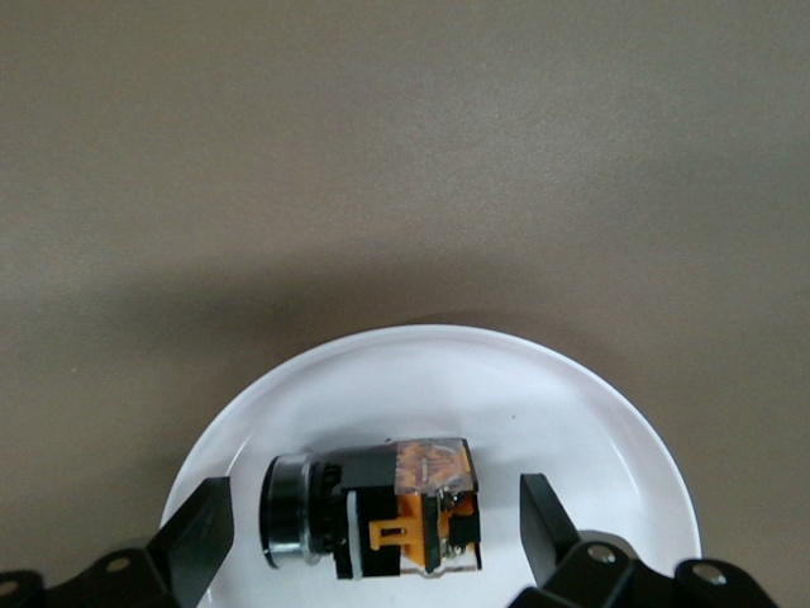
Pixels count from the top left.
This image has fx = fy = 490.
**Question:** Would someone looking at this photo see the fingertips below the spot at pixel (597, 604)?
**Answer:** No.

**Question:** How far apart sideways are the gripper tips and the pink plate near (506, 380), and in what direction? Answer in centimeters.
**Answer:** Something like 4.4 cm to the right.

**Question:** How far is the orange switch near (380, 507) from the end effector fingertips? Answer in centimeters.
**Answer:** About 2.0 cm straight-line.

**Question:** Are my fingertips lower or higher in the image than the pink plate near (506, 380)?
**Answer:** In the image, the fingertips appear lower than the pink plate near (506, 380).

